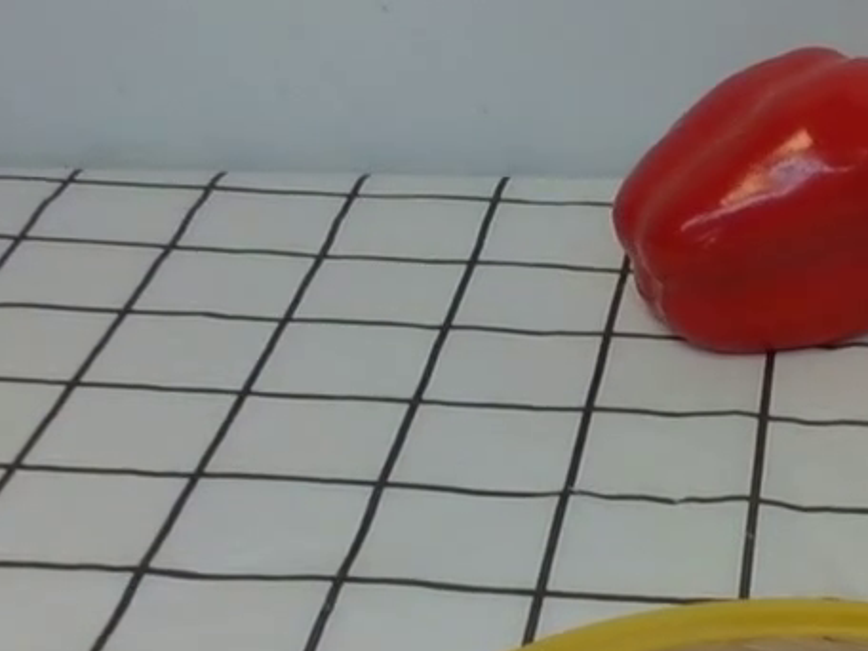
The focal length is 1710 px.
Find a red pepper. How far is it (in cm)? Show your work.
Pixel: (783, 197)
Opposite edges: (735, 76), (837, 342)
Apparent span = √((837 − 735)² + (342 − 76)²) = 285 px
True span ≈ 7.9 cm
Depth = focal length × true span / apparent span = 1710 × 7.9 / 285 = 47.4 cm
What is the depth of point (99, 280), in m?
0.52
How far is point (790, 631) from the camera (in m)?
0.37
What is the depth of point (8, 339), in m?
0.49
